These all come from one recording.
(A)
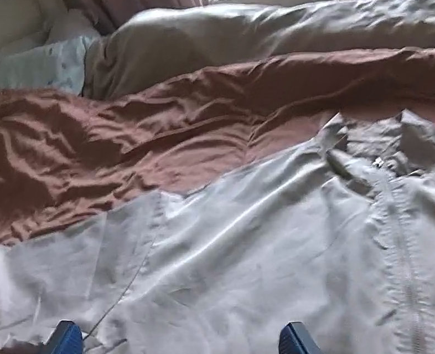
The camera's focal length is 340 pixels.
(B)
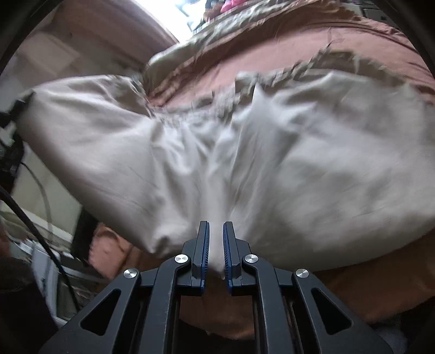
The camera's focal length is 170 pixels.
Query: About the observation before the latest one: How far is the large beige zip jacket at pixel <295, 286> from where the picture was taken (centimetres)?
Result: 36.4
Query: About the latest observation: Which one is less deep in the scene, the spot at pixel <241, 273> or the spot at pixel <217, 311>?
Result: spot at pixel <241, 273>
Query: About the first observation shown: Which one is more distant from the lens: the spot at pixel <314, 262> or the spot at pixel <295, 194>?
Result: spot at pixel <295, 194>
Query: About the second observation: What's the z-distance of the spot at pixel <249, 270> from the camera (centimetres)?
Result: 7.1
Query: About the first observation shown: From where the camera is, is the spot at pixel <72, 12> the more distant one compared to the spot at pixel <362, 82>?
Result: Yes
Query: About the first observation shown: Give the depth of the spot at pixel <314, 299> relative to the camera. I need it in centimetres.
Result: 33.7
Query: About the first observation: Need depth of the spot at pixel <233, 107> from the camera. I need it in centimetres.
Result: 74.0
